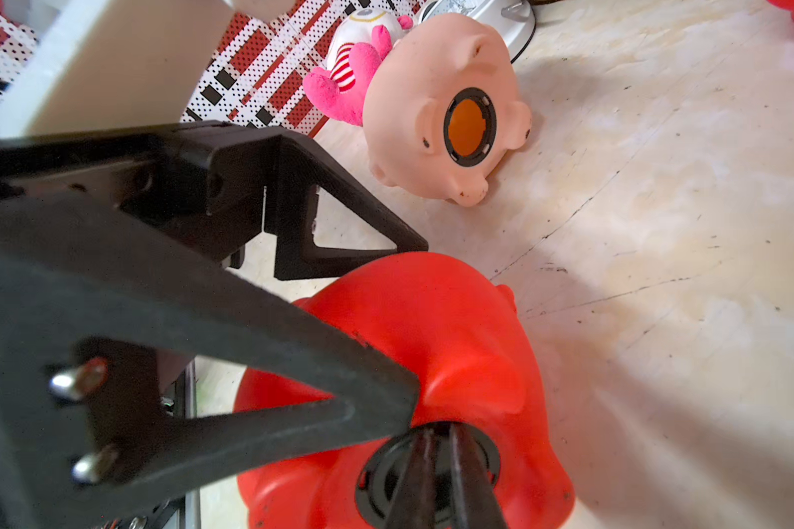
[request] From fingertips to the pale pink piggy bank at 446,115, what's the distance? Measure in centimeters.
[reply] Approximately 17.4 centimeters
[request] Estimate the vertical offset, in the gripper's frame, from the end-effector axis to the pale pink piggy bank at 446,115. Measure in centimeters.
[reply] Up: 7.4 centimeters
